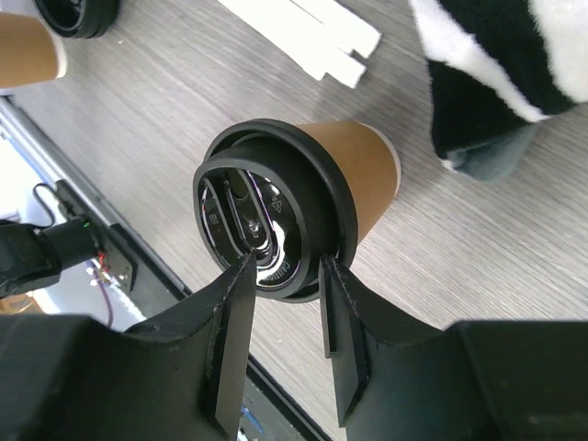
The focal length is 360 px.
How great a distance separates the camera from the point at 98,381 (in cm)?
3.9

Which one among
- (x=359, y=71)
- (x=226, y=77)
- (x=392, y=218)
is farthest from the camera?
(x=226, y=77)

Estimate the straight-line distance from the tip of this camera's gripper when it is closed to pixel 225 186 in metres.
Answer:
0.045

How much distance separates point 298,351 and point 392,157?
0.218 m

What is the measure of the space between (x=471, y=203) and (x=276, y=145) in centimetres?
11.9

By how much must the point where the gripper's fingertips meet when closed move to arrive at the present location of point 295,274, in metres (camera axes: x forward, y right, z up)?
(0.001, 0.003, -0.005)

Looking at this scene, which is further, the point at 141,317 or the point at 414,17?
the point at 141,317

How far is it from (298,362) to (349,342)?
0.949ft

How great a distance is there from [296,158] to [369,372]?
9.8cm

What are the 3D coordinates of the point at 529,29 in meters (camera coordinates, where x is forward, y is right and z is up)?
(0.122, 0.080, 0.065)

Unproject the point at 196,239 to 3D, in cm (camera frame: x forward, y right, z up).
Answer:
(38.1, -10.5, -2.0)

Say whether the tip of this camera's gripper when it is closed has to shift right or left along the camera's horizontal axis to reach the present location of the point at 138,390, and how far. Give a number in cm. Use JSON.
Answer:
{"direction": "left", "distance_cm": 1.8}

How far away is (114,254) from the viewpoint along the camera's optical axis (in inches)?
19.84

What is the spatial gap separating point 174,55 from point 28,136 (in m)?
0.427

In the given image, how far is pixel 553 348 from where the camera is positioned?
3.3 centimetres

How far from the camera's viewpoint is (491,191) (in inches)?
7.48

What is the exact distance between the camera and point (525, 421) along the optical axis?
0.029 metres

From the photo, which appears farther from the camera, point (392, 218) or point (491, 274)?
point (392, 218)

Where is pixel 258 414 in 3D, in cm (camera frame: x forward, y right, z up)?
(43.3, -4.5, -23.6)

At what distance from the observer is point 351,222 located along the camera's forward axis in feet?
0.473

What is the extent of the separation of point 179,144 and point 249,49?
0.127 metres

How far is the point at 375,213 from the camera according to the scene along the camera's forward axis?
0.177m

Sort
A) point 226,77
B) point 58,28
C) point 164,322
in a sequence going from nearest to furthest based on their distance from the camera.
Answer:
point 164,322
point 226,77
point 58,28

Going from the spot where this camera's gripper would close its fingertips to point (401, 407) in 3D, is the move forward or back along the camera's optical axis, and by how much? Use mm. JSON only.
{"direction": "back", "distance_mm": 96}

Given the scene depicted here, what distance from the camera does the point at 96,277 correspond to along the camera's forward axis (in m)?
0.594

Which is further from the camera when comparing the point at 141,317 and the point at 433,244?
the point at 141,317

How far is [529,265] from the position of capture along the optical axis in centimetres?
19.1
